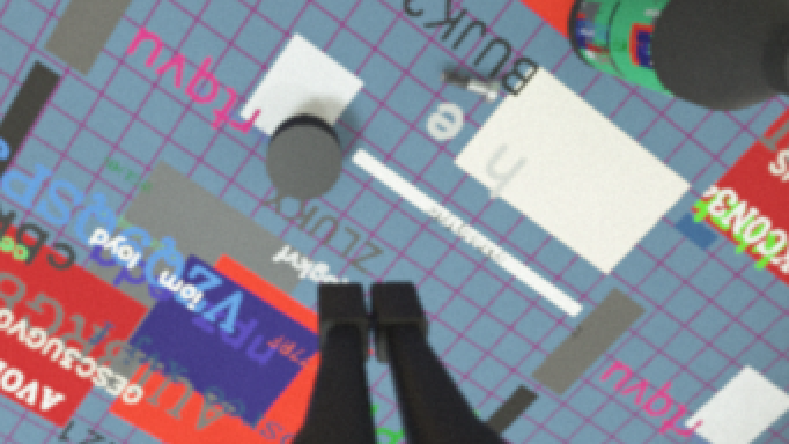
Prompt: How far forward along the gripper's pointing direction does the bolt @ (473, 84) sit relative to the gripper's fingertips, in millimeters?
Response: 288

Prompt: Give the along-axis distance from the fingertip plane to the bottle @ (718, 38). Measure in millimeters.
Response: 158

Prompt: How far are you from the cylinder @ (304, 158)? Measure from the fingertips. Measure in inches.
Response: 10.7

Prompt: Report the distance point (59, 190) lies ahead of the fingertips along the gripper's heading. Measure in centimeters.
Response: 30.3

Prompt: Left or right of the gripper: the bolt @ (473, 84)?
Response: right

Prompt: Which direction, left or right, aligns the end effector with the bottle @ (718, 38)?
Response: right

